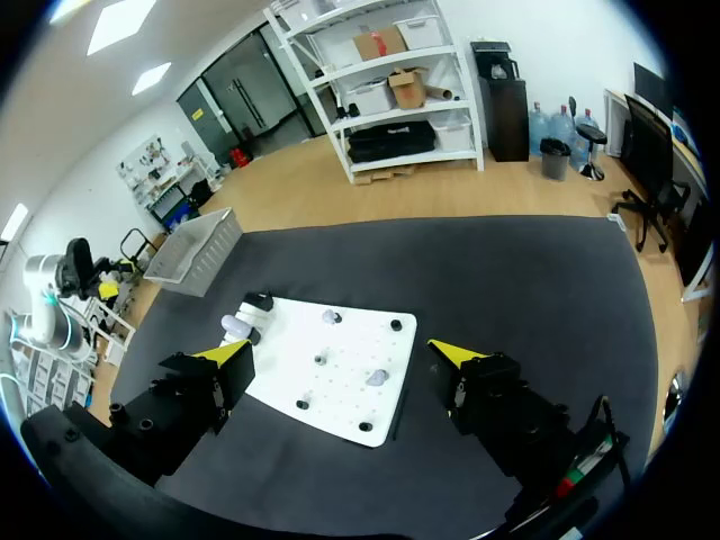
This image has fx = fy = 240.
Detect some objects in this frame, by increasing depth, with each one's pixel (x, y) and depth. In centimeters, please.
- white perforated board: [340, 371], 25.9 cm
- gray plastic basket: [189, 260], 65.5 cm
- cardboard box: [407, 86], 121.1 cm
- white metal shelf: [432, 105], 131.4 cm
- white plastic bin: [376, 96], 138.7 cm
- white plastic bin: [452, 131], 145.6 cm
- white metal shelf: [434, 155], 166.4 cm
- black bag: [388, 141], 178.0 cm
- black bag: [200, 192], 399.0 cm

